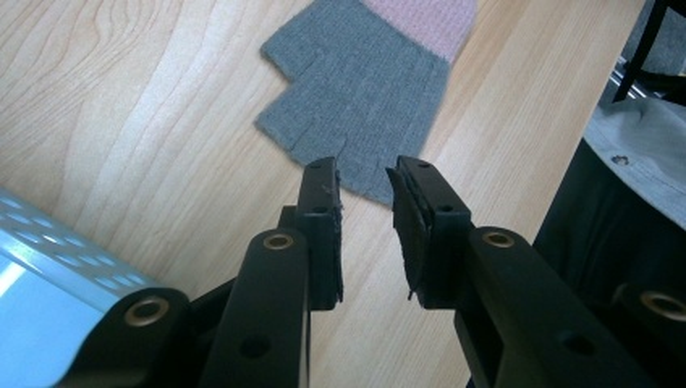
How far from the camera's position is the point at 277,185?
0.194 m

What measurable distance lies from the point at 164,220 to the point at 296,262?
136mm

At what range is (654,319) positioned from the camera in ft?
0.191

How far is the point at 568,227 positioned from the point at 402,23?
0.588 feet

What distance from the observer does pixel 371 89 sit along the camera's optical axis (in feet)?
0.684

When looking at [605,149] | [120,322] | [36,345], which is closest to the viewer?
[120,322]

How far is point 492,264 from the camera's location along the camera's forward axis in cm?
6.8

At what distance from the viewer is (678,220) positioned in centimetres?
22.5

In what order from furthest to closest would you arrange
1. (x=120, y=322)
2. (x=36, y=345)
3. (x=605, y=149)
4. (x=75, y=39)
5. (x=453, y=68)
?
(x=605, y=149)
(x=453, y=68)
(x=75, y=39)
(x=36, y=345)
(x=120, y=322)

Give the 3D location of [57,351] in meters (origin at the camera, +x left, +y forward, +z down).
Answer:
(0.131, 0.160, 0.072)

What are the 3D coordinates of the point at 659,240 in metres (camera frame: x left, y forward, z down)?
(-0.215, 0.237, 0.031)

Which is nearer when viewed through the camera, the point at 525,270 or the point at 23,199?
the point at 525,270

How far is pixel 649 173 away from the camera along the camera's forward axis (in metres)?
0.245

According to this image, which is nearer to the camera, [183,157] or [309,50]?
[183,157]

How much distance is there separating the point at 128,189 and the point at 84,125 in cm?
4.0

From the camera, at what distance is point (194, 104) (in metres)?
0.190

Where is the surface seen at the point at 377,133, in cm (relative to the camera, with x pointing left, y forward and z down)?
(-2.0, 20.6, -3.6)

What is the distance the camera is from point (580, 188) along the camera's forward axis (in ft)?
0.816

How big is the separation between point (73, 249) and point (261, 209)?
8.2cm

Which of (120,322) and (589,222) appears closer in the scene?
(120,322)

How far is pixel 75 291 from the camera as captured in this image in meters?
0.095

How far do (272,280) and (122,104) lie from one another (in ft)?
0.551

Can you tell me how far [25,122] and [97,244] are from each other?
0.232 feet
